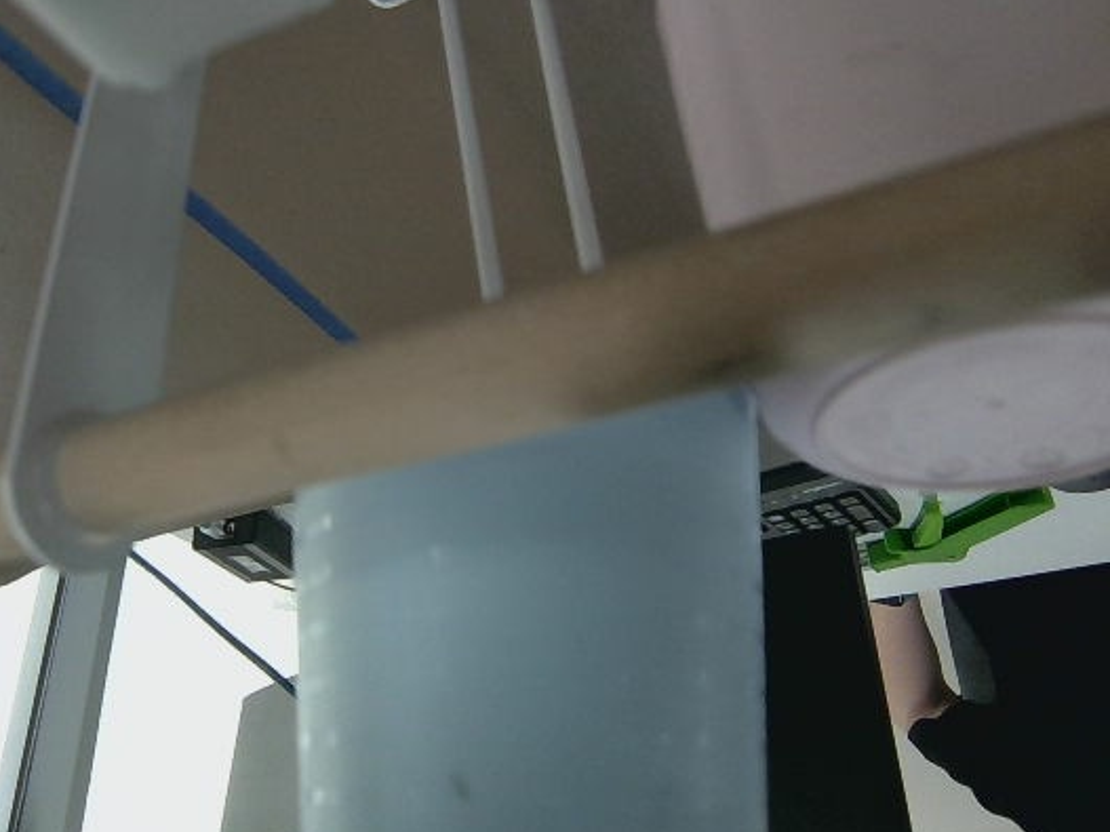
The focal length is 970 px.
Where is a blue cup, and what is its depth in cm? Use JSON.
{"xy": [519, 626], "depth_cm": 9.9}
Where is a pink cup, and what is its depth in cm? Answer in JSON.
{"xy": [900, 41], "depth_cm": 12.1}
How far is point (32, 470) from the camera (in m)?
0.107
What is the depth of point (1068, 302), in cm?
7.1
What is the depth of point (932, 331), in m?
0.074
